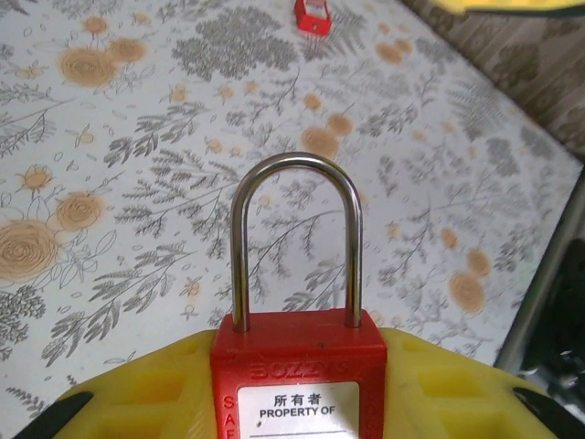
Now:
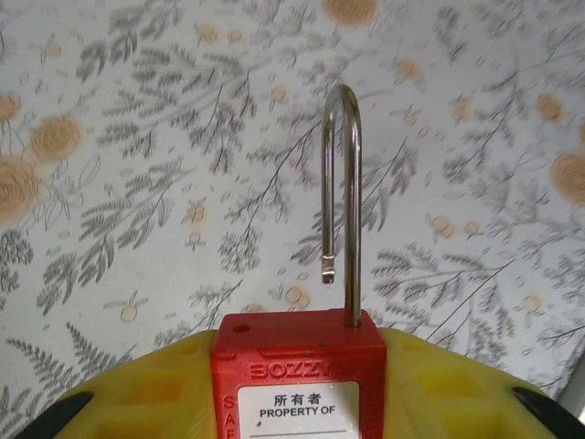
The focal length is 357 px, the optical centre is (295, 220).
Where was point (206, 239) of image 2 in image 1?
[198, 311]
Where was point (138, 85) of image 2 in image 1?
[155, 177]
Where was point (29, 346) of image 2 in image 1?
[29, 395]
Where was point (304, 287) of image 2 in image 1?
hidden
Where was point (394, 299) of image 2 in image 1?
hidden
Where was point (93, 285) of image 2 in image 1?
[97, 342]
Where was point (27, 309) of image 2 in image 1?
[32, 360]
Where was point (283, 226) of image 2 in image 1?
[260, 306]
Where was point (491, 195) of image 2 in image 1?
[410, 297]
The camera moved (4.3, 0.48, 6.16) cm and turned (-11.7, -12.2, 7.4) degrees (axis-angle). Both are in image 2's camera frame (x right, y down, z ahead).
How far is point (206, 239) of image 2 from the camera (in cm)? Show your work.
Match in image 1: (198, 311)
Lens distortion: small
Without the rotation = (198, 311) rotated by (11.7, 12.2, -7.4) degrees = (285, 241)
Disparity in x = 285 - 206 = 79 px
Pixels from centre = 285 - 295 = -10 px
Depth = (focal length * move right - pixels from centre * move ahead) / disparity = (357 * 4.3 - (-10) * 6.16) / 79 = (1535.1 - (-61.6)) / 79 = 1596.7 / 79 = 20.2 cm
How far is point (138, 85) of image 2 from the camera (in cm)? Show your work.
Match in image 1: (155, 177)
Lens distortion: small
Without the rotation = (155, 177) rotated by (11.7, 12.2, -7.4) degrees = (224, 119)
Disparity in x = 224 - 138 = 86 px
Pixels from centre = 224 - 295 = -71 px
Depth = (focal length * move right - pixels from centre * move ahead) / disparity = (357 * 4.3 - (-71) * 6.16) / 86 = (1535.1 - (-437.36)) / 86 = 1972.46 / 86 = 22.9 cm
